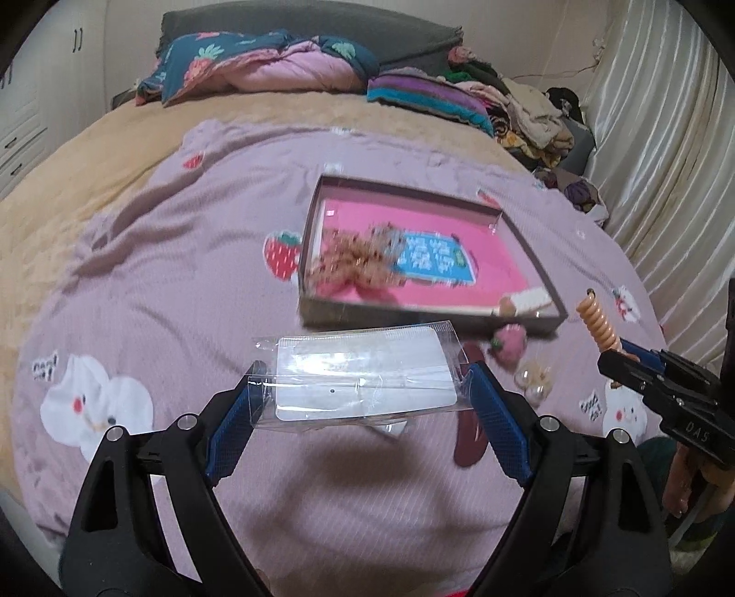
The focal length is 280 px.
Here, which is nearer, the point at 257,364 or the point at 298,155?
the point at 257,364

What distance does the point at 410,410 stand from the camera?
0.10 m

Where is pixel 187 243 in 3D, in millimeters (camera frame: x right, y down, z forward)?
(-207, -57, 277)

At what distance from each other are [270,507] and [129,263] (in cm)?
29.2

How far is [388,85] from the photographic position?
0.96 m

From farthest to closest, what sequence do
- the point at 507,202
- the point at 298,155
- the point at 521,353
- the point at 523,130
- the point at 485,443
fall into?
the point at 523,130, the point at 507,202, the point at 298,155, the point at 521,353, the point at 485,443

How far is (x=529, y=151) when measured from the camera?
4.735 ft

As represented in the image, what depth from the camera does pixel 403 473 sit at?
17.6 centimetres

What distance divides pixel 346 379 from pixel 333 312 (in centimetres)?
13.4

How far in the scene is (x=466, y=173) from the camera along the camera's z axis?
57.9 centimetres

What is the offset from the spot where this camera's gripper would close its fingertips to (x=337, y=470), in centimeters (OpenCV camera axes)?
(-2.1, 9.0, 4.0)

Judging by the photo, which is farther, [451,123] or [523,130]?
[523,130]

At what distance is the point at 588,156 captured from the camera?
135.6cm

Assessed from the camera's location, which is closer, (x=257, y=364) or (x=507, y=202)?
(x=257, y=364)

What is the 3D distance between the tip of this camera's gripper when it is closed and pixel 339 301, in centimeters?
10.0

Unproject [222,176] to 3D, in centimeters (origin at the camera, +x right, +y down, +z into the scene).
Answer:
(-22.1, -17.8, 36.6)

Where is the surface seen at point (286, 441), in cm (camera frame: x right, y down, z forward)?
(-5.7, 10.6, 17.7)

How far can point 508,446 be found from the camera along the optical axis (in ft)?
0.23

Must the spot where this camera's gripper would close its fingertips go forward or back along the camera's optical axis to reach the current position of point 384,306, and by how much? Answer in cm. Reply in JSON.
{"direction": "forward", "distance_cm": 10.0}

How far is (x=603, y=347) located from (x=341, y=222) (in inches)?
12.53

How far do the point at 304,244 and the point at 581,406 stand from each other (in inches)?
14.03

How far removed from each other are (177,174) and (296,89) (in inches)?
37.41

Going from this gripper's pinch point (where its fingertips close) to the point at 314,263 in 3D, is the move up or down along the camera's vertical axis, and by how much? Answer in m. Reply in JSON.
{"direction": "up", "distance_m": 0.063}

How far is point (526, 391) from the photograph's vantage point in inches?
9.59

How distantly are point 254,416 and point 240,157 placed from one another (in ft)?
1.53

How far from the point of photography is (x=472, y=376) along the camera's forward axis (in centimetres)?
10.4

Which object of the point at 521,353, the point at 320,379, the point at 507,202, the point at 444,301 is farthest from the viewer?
the point at 507,202
